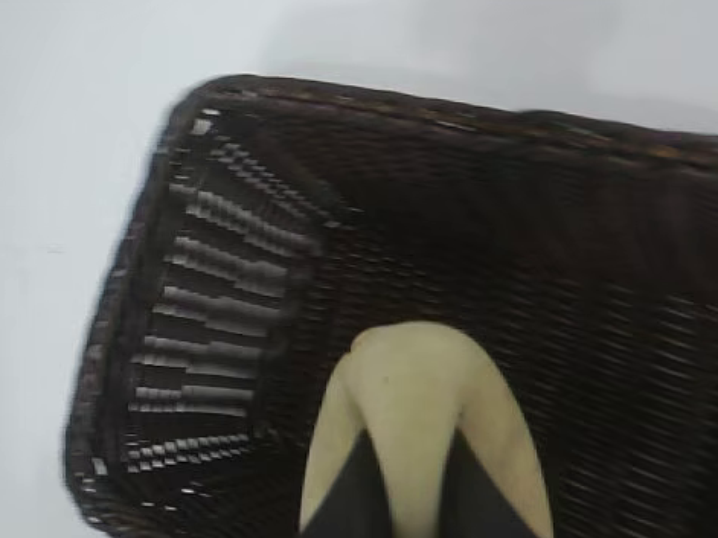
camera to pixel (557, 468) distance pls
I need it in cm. From the viewpoint of this photo, pixel (557, 468) is 31.6 centimetres away.
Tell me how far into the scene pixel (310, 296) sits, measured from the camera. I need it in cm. Looking through the camera, pixel (310, 296) is about 39.1 centimetres away.
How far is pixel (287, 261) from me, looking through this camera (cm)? Pixel (287, 261) lies at roughly 38.3 centimetres from the camera.
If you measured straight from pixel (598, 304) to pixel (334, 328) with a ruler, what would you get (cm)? Taking depth into account, pixel (598, 304) and pixel (334, 328) are 12.5 centimetres apart.
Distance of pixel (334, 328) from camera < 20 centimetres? nope
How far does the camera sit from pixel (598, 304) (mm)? In camera coordinates, pixel (598, 304) has a depth of 336 millimetres.
